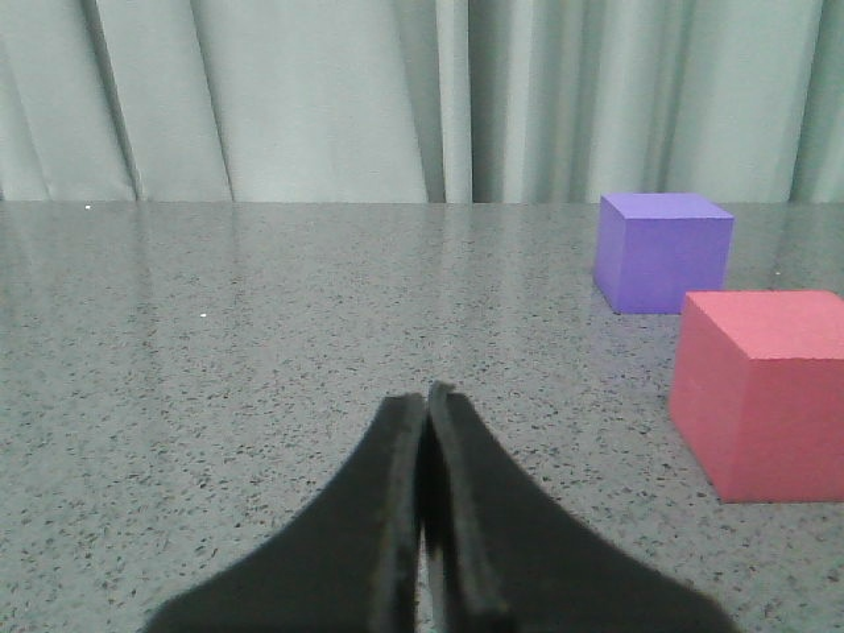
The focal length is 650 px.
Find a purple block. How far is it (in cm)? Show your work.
Pixel: (663, 243)
Edges: (597, 250), (727, 254)
Apparent size = √((727 - 597)² + (254 - 250)²) = 130 px
Actual size ≈ 7.8 cm
Distance = focal length × actual size / apparent size = 650 × 7.8 / 130 = 39.0 cm
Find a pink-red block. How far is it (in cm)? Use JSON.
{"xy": [757, 389], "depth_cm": 22.1}
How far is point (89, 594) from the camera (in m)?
0.202
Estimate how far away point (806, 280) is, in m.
0.440
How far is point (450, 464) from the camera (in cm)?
8.6
